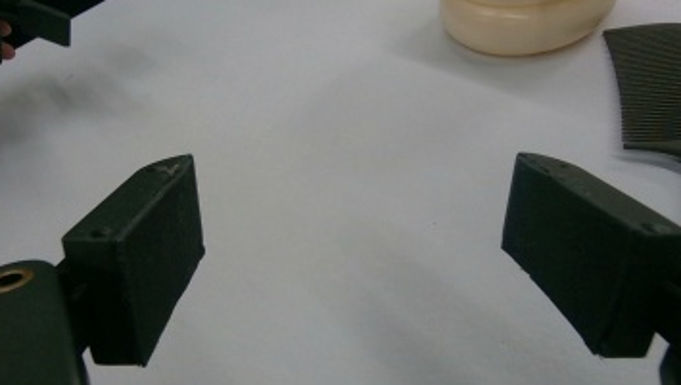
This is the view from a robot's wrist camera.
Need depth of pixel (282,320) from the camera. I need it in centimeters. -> 17.9cm
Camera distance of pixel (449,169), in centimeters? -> 21.2cm
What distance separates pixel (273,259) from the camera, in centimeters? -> 20.0cm
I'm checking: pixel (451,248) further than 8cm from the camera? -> yes
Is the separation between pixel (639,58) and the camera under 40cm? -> yes
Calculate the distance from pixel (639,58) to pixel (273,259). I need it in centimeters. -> 22.2cm
